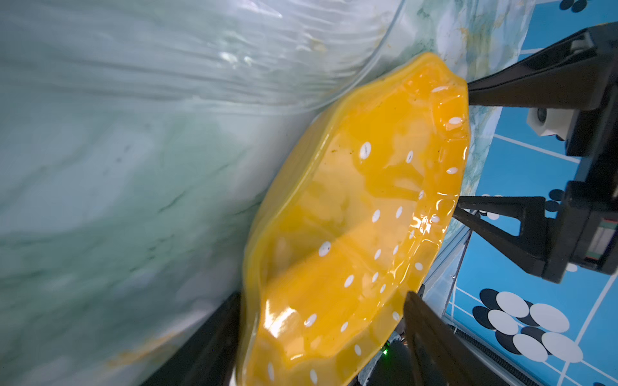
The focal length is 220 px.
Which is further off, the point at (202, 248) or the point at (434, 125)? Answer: point at (434, 125)
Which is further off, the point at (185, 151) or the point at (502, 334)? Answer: point at (502, 334)
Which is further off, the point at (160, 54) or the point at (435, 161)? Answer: point at (435, 161)
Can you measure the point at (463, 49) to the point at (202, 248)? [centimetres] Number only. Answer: 20.7
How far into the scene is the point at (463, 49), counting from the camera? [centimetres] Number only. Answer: 16.4
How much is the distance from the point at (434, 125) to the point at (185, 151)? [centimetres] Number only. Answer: 13.9
